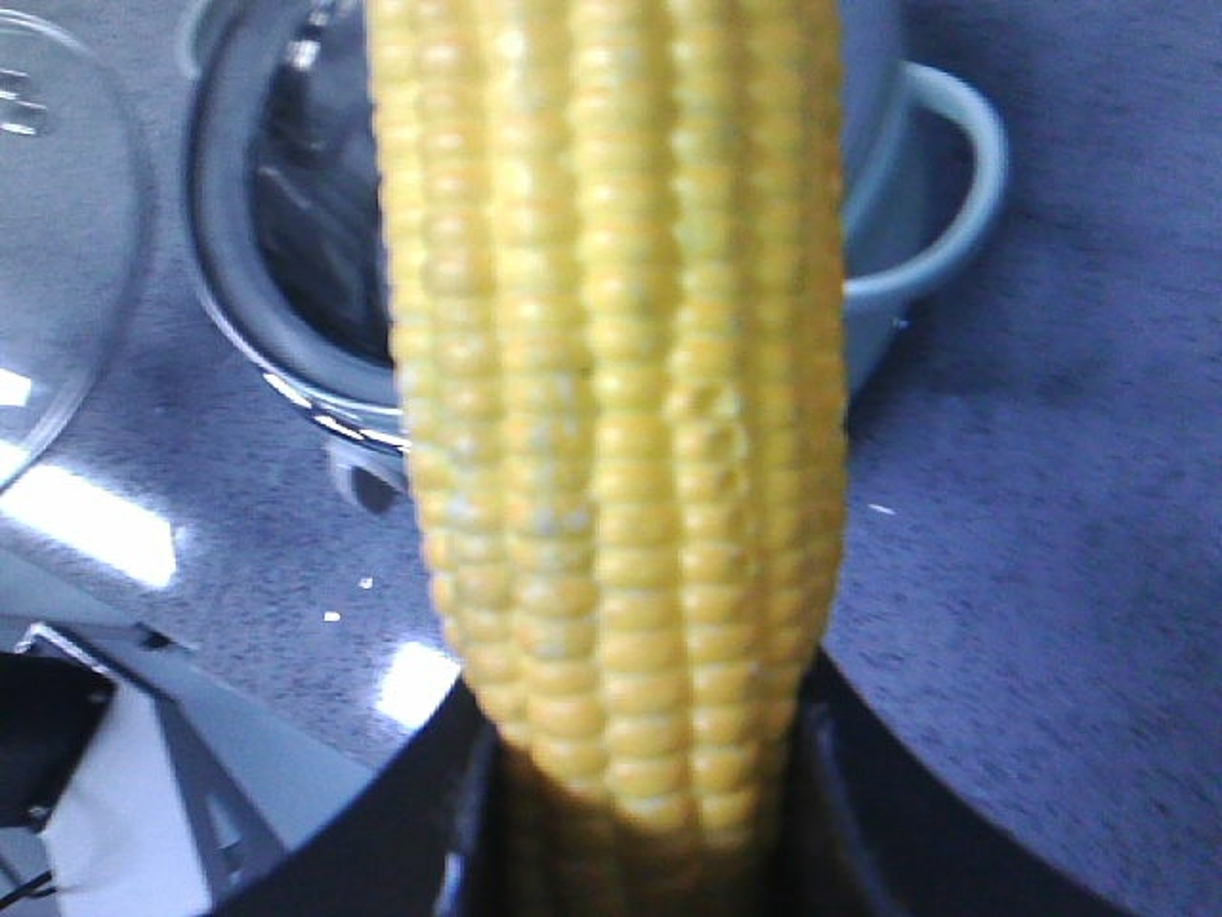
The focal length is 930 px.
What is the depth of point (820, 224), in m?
0.078
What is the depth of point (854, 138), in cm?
25.1
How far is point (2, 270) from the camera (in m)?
0.555
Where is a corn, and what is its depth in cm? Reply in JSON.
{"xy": [613, 170], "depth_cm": 7.0}
